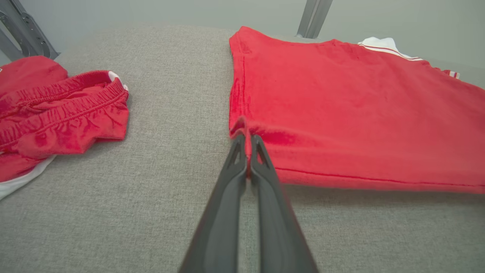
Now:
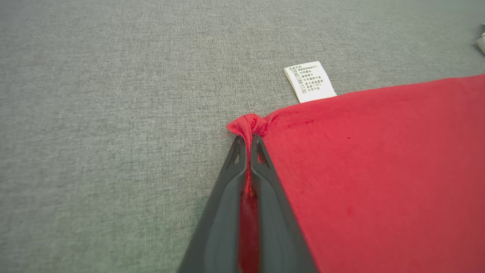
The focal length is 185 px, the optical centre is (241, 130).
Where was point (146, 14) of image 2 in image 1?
[205, 37]
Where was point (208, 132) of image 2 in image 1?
[223, 71]
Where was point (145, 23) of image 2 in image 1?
[204, 40]
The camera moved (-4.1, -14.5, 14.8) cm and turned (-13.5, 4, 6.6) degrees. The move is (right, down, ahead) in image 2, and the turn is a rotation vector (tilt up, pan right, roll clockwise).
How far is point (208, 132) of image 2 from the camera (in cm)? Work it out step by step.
Same point in image 1: (223, 71)
Lens distortion: small
Without the rotation = (223, 71) rotated by (13.5, -4, -6.6) degrees = (197, 21)
Shift in y = 21 - 132 = -111 px
Pixels from centre = 21 - 130 = -109 px
Depth = (focal length * move down - pixels from centre * move ahead) / shift = (185 * (-14.5) - (-109) * 14.8) / (-111) = (-2682.5 - (-1613.2)) / (-111) = -1069.3 / (-111) = 9.6 cm
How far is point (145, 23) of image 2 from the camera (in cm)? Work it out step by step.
Same point in image 1: (204, 40)
Lens distortion: small
Without the rotation = (204, 40) rotated by (13.5, -4, -6.6) degrees = (168, -18)
Shift in y = -18 - 23 = -41 px
Pixels from centre = -18 - 130 = -148 px
Depth = (focal length * move down - pixels from centre * move ahead) / shift = (185 * (-14.5) - (-148) * 14.8) / (-41) = (-2682.5 - (-2190.4)) / (-41) = -492.1 / (-41) = 12.0 cm
